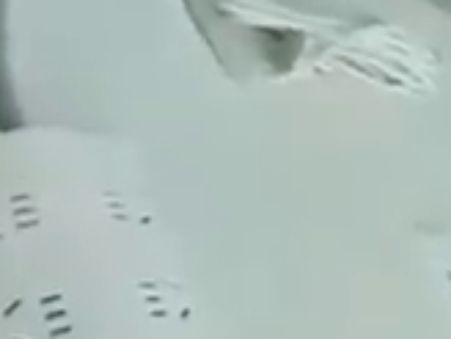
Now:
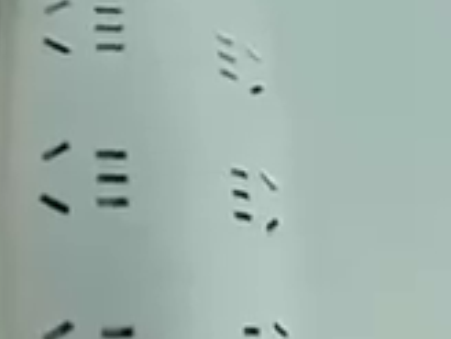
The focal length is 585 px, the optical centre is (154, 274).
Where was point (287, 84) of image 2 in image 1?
[177, 207]
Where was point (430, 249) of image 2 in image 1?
[346, 302]
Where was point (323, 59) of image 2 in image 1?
[217, 178]
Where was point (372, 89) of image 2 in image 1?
[265, 191]
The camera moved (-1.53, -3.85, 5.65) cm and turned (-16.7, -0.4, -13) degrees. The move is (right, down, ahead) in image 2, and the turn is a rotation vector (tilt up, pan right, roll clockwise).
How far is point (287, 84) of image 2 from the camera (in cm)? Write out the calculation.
Match in image 1: (177, 207)
Lens distortion: too large to triangulate
Estimated depth ≈ 22.3 cm
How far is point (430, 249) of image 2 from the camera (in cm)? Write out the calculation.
Match in image 1: (346, 302)
Lens distortion: too large to triangulate
Estimated depth ≈ 25.1 cm
